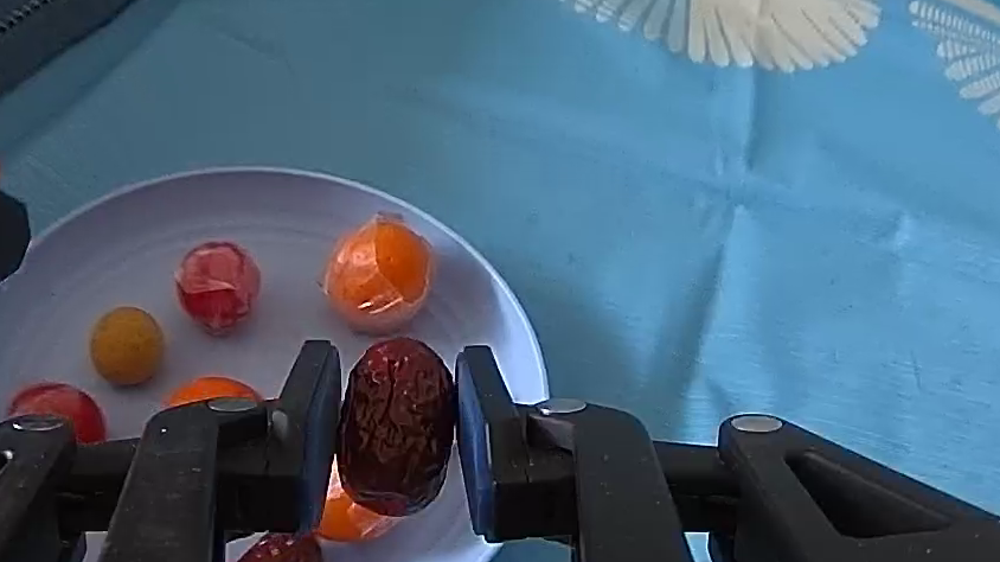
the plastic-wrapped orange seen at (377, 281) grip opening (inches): 1.6
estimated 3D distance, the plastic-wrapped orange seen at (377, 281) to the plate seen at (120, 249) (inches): 4.0
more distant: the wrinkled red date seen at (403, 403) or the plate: plate
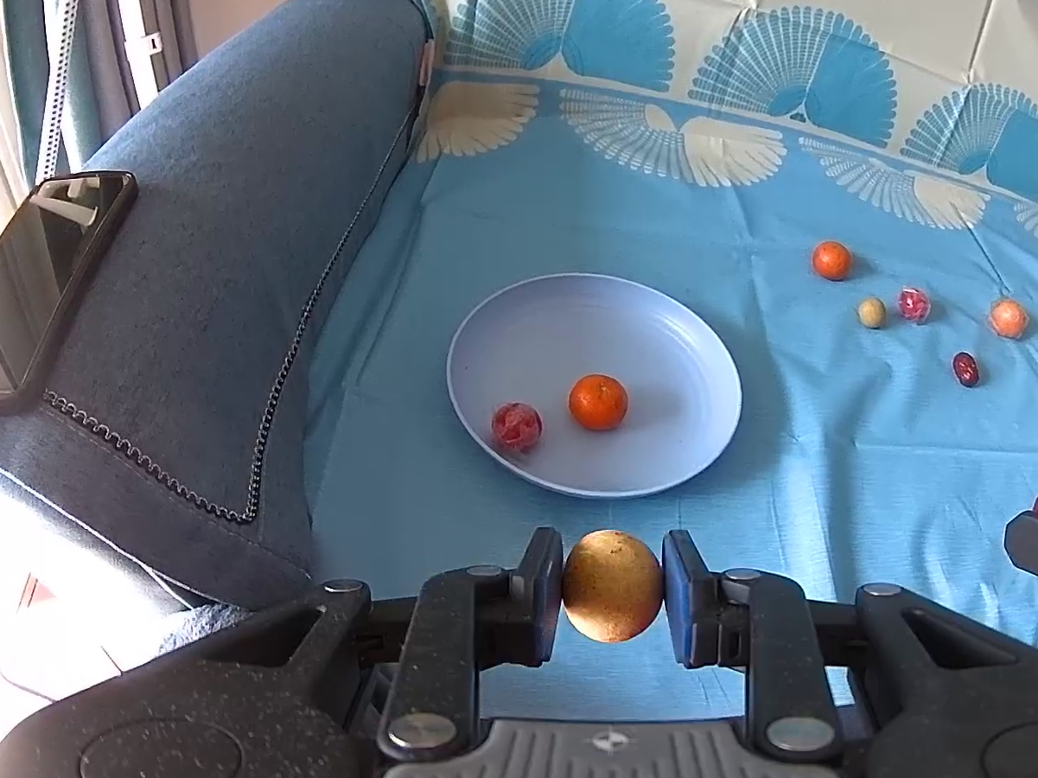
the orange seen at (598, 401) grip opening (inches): 1.5
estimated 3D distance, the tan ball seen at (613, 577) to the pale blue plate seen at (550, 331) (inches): 13.9
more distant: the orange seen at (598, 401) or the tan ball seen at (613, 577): orange
